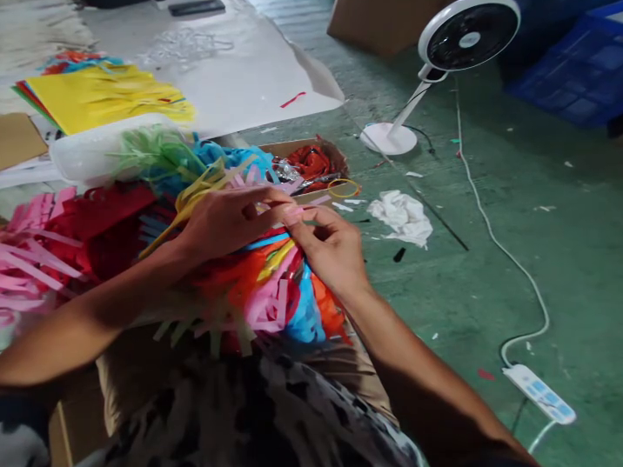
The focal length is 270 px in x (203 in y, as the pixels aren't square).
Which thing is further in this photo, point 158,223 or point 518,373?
point 518,373

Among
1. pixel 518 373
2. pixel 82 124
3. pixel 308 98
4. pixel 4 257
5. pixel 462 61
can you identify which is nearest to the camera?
pixel 4 257

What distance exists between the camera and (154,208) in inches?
13.26

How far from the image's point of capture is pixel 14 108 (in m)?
0.346

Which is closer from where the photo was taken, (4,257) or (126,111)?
(4,257)

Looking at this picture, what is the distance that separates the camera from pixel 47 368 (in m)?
0.209

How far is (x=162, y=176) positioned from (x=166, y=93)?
0.288 m

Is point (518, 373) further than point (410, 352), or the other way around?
point (518, 373)

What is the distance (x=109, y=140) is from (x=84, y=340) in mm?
367

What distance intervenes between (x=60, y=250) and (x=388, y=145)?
1.595 metres

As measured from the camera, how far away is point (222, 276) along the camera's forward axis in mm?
302

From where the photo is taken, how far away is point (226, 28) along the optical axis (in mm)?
601

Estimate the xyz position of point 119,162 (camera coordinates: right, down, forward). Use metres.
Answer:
(-0.277, -0.134, 0.332)

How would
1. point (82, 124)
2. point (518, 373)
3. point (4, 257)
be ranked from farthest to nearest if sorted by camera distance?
point (518, 373)
point (82, 124)
point (4, 257)

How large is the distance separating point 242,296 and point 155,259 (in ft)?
0.368

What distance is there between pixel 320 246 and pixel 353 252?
0.038 meters

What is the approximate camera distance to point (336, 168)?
115.5 centimetres

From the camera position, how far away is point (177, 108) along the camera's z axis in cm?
44.1

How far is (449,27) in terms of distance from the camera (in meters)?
0.859

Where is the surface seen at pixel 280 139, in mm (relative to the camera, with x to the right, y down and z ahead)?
(-167, -692, 1448)

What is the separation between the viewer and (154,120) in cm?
37.7

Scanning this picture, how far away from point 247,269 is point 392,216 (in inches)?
8.66

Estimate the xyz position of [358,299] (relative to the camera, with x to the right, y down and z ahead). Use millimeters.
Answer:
(44, 89, 321)
